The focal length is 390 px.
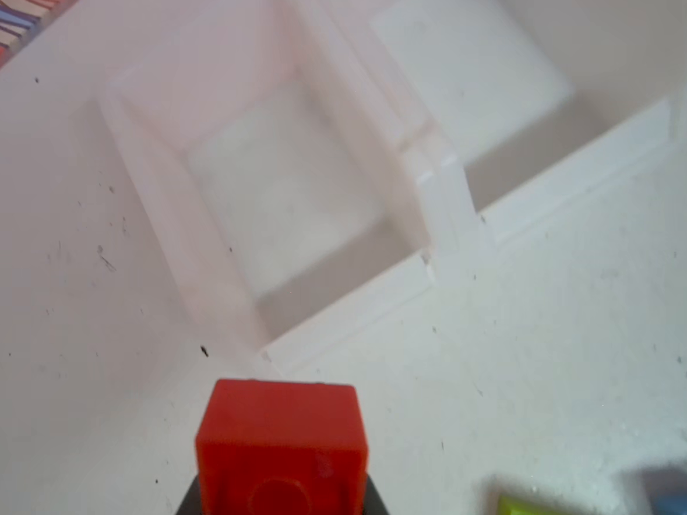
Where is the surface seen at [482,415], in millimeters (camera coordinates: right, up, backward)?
(73, -81, -227)

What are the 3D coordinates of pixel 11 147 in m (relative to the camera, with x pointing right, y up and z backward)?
(-0.278, 0.087, -0.290)

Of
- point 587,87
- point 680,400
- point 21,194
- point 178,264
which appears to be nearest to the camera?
point 178,264

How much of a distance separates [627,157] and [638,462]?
0.458ft

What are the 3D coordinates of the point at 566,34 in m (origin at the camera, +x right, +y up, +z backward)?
(0.116, 0.112, -0.240)

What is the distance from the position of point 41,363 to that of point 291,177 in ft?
0.730

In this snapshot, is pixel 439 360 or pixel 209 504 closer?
pixel 209 504

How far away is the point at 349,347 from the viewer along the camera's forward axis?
238 millimetres

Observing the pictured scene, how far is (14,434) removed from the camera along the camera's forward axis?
24.5 cm

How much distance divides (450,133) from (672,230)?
0.398ft

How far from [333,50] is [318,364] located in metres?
0.158

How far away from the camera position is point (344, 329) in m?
0.204

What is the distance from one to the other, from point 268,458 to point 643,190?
0.254 m

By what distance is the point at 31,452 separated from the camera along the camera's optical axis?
0.242 metres

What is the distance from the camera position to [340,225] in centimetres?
24.9

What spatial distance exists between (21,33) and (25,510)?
1.267 ft

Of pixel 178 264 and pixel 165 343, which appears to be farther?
pixel 165 343

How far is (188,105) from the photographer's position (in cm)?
23.5

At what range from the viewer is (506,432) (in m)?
0.224

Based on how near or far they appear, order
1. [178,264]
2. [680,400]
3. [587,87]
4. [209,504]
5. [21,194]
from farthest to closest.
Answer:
[21,194]
[587,87]
[680,400]
[178,264]
[209,504]

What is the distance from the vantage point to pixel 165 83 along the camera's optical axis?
214 mm

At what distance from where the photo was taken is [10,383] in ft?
0.828

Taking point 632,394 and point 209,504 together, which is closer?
point 209,504
